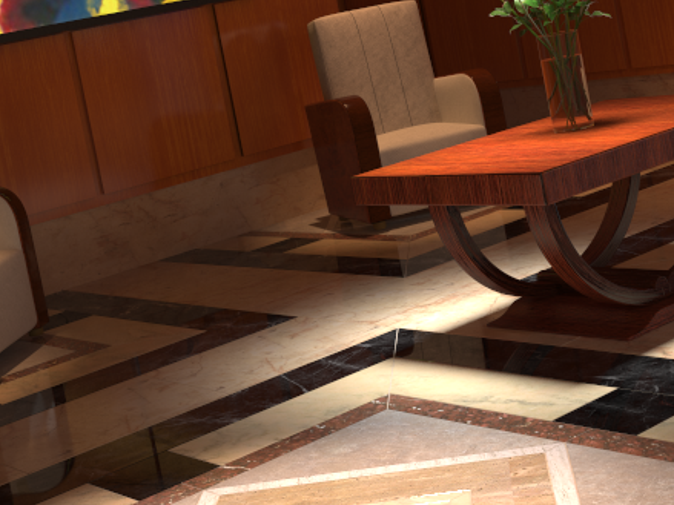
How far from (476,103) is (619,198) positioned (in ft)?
6.01

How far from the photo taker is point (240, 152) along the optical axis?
661cm

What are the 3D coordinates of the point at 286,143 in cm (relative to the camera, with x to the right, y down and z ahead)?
(-25, -54, 676)

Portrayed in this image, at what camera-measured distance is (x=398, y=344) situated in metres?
4.15

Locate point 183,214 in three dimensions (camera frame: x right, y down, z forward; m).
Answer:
(-0.73, -0.18, 6.43)

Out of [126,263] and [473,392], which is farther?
[126,263]

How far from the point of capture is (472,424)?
10.9 ft

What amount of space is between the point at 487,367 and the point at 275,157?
319cm

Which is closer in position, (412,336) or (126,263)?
(412,336)

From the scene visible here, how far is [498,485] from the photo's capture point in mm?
2927

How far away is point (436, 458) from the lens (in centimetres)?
315

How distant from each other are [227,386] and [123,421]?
34 cm

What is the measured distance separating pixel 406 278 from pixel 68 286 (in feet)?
5.84

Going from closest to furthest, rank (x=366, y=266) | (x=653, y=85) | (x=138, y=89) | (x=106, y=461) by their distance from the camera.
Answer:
(x=106, y=461), (x=366, y=266), (x=138, y=89), (x=653, y=85)

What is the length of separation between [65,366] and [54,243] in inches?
57.9

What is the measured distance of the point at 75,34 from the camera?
5.99m

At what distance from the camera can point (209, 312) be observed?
199 inches

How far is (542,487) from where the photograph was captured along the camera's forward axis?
2.88m

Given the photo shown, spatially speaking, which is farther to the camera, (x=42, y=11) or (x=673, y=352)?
(x=42, y=11)

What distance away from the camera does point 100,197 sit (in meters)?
6.12

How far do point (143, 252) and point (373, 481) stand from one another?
3.40 m

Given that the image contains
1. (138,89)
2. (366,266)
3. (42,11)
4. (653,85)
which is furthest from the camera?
(653,85)

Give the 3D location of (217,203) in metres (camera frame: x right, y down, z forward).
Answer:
(-0.58, -0.24, 6.55)
